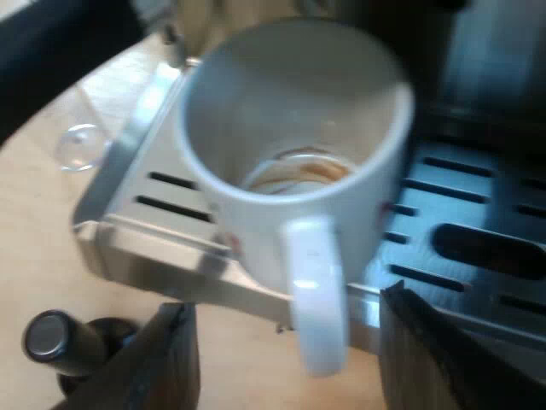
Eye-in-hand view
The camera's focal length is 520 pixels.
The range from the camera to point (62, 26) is 143 millimetres.
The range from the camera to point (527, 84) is 250 millimetres.
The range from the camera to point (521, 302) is 234 millimetres.
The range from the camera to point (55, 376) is 300 millimetres.
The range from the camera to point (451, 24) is 235 millimetres.
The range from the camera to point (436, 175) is 269 millimetres.
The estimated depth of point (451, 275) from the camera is 242 millimetres.
